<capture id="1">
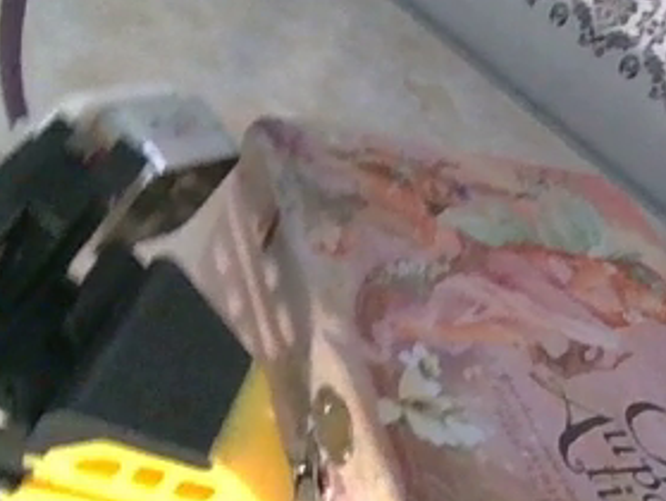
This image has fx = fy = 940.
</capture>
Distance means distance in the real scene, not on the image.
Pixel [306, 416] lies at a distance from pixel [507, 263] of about four inches.
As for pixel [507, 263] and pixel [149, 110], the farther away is pixel [507, 263].
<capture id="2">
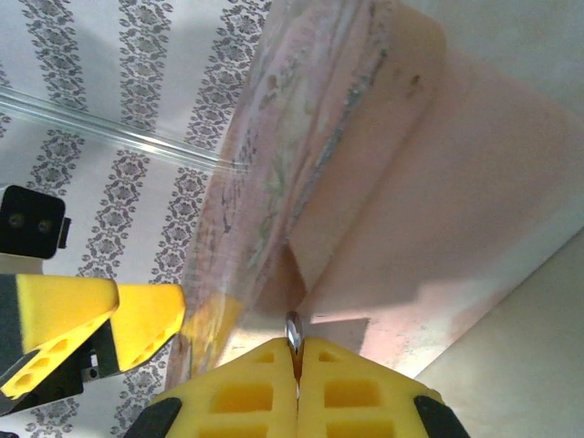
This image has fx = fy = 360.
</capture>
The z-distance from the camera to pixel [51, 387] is eight inches.
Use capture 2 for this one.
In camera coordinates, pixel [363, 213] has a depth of three inches.
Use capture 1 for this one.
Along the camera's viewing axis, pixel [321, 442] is ten inches out.
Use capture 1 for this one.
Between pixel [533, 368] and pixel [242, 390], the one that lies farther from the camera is pixel [533, 368].
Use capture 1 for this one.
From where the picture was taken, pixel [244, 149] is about thirteen inches away.
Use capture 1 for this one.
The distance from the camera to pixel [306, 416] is ten inches.
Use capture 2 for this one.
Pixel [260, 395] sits three inches from the camera.
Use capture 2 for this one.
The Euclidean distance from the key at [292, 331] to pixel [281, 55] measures four inches.
